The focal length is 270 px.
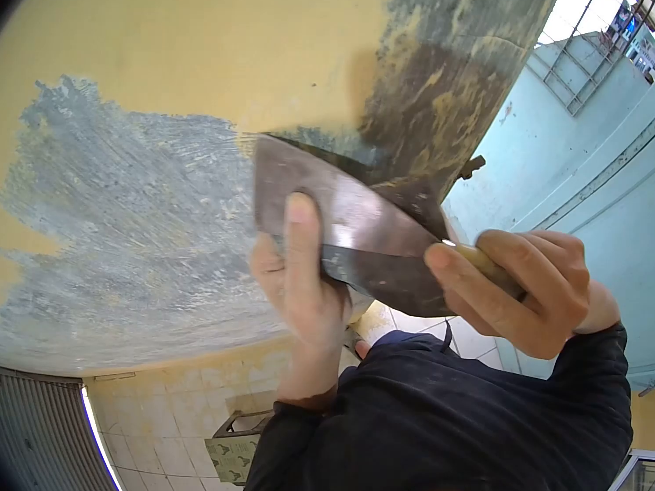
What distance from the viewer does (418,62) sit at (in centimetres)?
11.5

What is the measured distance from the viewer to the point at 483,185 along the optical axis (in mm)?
1405

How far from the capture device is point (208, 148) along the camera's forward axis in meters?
0.134

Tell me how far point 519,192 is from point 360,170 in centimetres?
136.7

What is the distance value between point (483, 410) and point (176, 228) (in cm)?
33.9

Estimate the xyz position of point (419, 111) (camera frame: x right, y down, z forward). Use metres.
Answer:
(0.057, -0.087, 0.151)

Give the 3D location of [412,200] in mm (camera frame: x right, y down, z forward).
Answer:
(46, -25, 140)

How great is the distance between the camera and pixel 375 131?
0.163 meters

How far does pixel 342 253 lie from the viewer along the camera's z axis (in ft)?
0.590

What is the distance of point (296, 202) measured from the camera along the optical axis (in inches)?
6.11

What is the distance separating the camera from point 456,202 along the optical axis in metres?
1.770

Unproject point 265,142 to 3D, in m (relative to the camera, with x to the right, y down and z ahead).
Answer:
(-0.035, -0.057, 0.140)

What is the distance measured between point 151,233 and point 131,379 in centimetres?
195.7

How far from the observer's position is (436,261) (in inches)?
5.52

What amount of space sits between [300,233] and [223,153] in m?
0.067

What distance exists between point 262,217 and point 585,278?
0.677 ft

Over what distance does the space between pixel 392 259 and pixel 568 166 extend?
3.969 feet

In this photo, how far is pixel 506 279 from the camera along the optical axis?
13.2 centimetres
